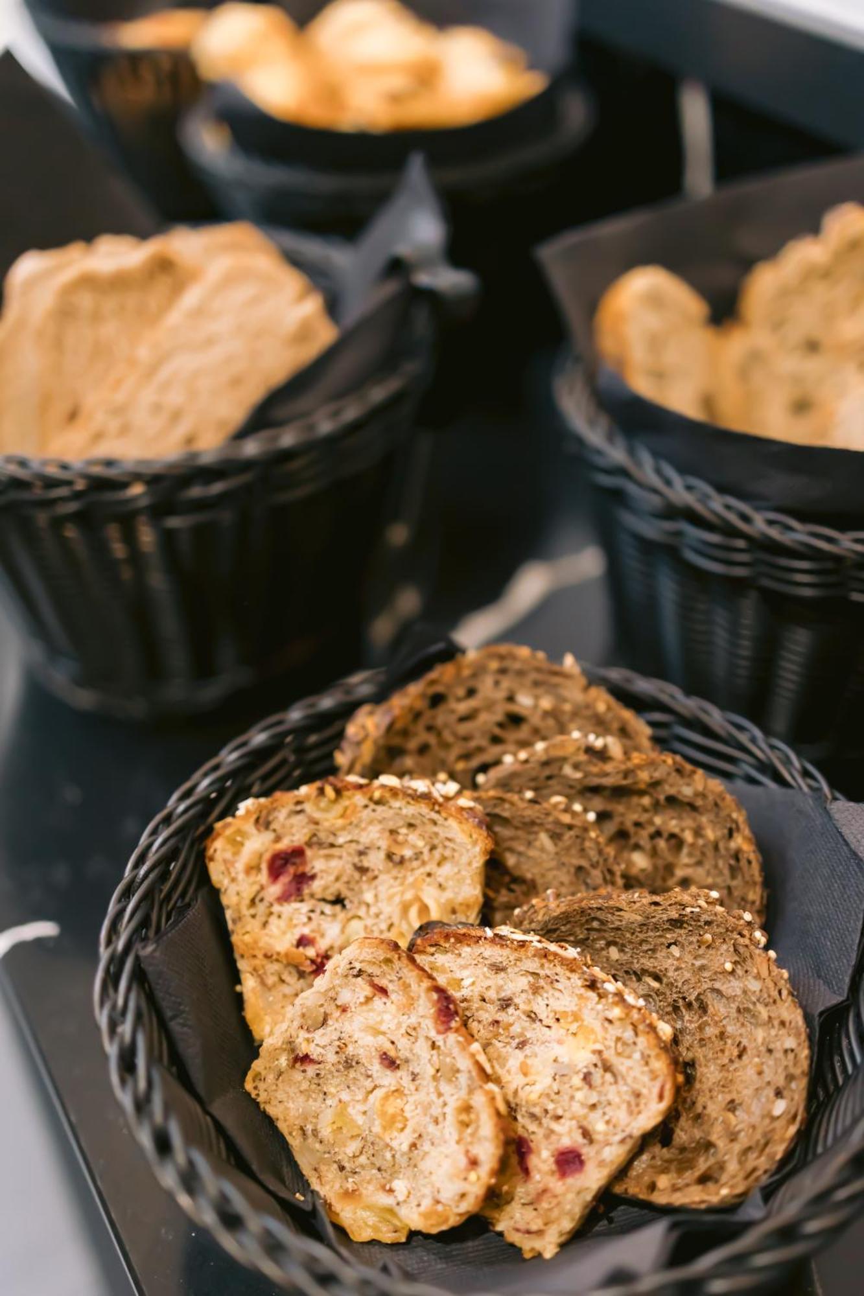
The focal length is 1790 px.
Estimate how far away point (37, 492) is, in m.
0.705
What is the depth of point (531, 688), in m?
0.685
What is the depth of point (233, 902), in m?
0.618
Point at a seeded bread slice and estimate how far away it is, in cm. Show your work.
Pixel: (555, 1072)
Endpoints: (514, 932), (584, 1217)
Size in pixels = sqrt((584 - 514)^2 + (1217 - 932)^2) = 293 px
Physical size ≈ 9.1 cm
Depth = focal length * physical size / size in pixels = 1790 * 9.1 / 293 = 55.6 cm
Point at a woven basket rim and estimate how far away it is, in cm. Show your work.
Pixel: (385, 179)
Endpoints: (195, 163), (588, 132)
Size in pixels = sqrt((588 - 195)^2 + (163 - 132)^2) = 394 px
Physical size ≈ 21.3 cm
Depth = focal length * physical size / size in pixels = 1790 * 21.3 / 394 = 96.8 cm
